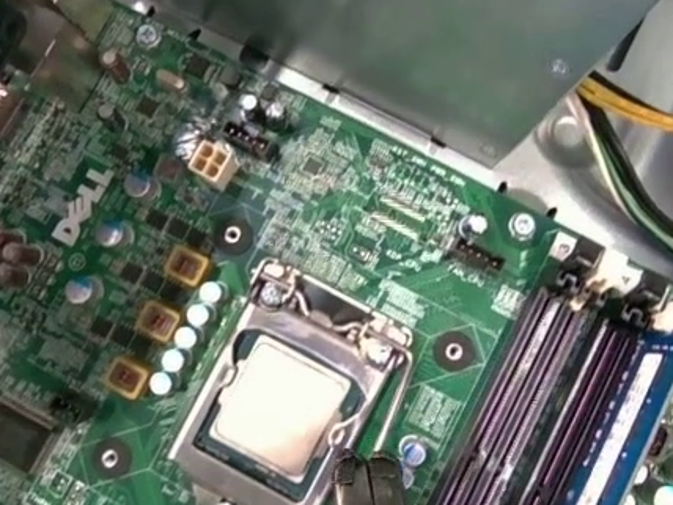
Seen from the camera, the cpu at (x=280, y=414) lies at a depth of 180 mm.
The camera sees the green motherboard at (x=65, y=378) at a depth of 188 mm.
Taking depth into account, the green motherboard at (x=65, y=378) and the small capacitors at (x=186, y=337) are 41 mm apart.
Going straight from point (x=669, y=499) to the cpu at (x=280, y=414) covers 111 mm.
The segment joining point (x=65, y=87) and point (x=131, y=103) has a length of 20 mm.
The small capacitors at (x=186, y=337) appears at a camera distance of 181 mm.
